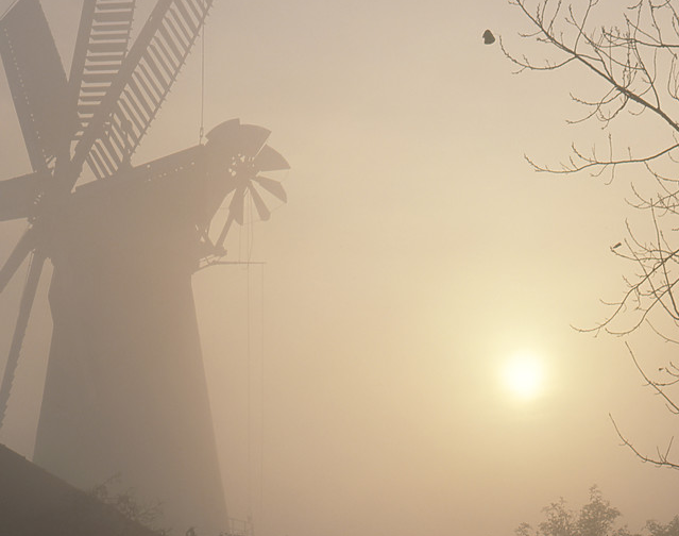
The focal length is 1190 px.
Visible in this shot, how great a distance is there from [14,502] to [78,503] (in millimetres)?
1470

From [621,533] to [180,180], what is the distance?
68.8ft

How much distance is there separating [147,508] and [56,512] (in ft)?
27.4

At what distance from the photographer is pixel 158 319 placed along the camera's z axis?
44.9m

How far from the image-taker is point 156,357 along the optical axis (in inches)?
1738

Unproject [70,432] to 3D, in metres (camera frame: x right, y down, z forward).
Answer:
(-9.54, 5.84, 42.25)

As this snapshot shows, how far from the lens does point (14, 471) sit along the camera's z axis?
29083mm

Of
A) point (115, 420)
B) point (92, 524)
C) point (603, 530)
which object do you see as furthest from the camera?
point (115, 420)

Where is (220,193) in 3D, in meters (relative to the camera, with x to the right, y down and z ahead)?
(-4.55, -2.84, 46.19)

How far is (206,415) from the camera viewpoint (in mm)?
45431

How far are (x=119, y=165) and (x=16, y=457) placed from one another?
19.9 metres

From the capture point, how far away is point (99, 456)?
41.5 metres

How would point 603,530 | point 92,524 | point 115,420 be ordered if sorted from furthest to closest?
point 115,420 → point 603,530 → point 92,524

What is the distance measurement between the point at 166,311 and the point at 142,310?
3.56 ft

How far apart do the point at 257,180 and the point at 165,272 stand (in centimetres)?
555

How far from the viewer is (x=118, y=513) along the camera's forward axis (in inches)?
1161

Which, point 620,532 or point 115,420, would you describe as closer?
point 620,532

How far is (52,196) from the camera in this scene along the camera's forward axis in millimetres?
46957

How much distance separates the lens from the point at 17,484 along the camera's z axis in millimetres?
28805

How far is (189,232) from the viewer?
46.2 meters

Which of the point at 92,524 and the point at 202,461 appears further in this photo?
the point at 202,461

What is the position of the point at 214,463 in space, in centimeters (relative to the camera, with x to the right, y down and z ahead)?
(-474, 737, 4471)
